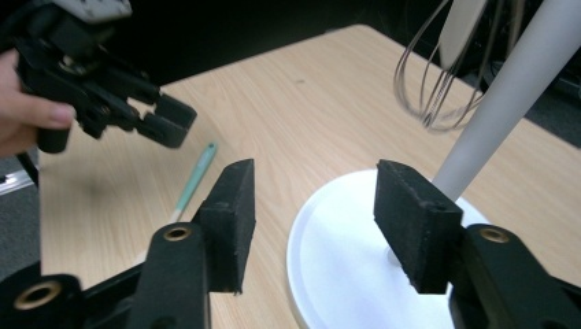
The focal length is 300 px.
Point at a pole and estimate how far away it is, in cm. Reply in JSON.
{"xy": [506, 96], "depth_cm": 12.9}
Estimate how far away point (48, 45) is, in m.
0.23
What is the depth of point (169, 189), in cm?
34.9
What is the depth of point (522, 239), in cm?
29.8
